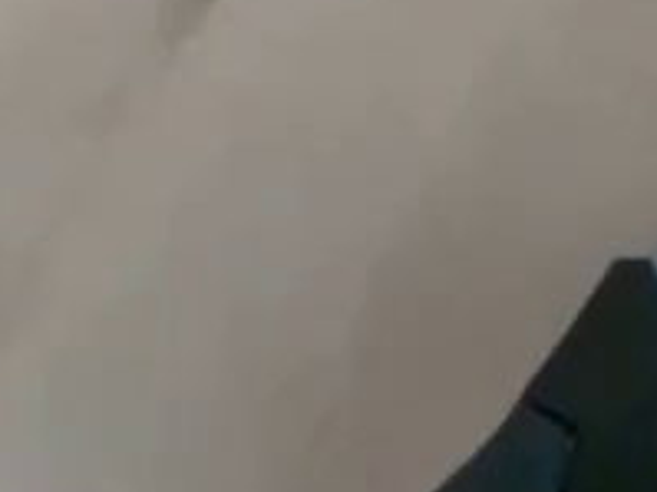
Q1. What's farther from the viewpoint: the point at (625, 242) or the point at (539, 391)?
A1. the point at (625, 242)

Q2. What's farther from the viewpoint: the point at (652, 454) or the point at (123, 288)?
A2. the point at (123, 288)

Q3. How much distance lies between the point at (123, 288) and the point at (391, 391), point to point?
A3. approx. 0.041 m

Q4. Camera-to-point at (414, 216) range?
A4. approx. 0.159 m

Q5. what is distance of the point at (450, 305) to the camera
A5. approx. 0.157 m

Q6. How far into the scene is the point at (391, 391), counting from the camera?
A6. approx. 0.158 m

